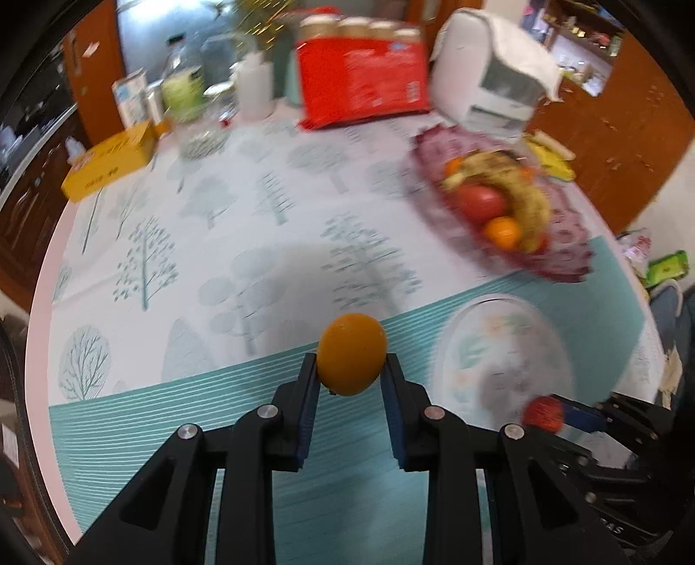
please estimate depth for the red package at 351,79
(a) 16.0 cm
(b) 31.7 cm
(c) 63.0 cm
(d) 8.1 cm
b
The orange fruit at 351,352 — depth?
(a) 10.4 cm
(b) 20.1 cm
a
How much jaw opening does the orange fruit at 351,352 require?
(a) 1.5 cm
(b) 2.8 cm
b
